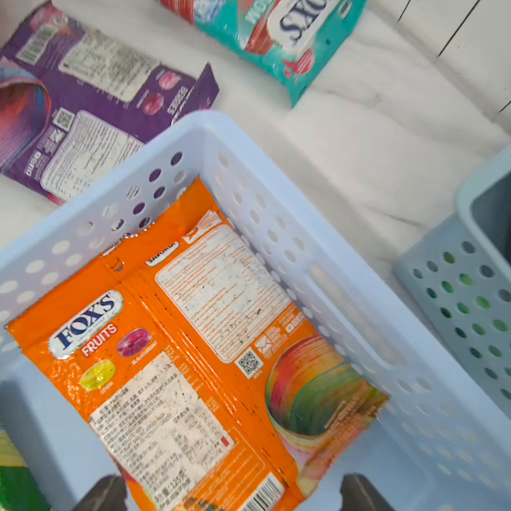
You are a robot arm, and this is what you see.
<question>For a robot that picked up the purple bag at column 68, row 103, which way would it carry it to reach the orange candy bag at column 225, row 404, left or right in the frame?</question>
<answer>right</answer>
<question>In the frame, which way do you look from the purple bag at column 68, row 103 to find the orange candy bag at column 225, row 404: down or up?</question>
<answer>down</answer>
<question>Does a forward translation of 50 centimetres carry the gripper's fingertips past the point level with the purple bag at column 68, row 103? Reply YES or NO.</question>
<answer>YES</answer>
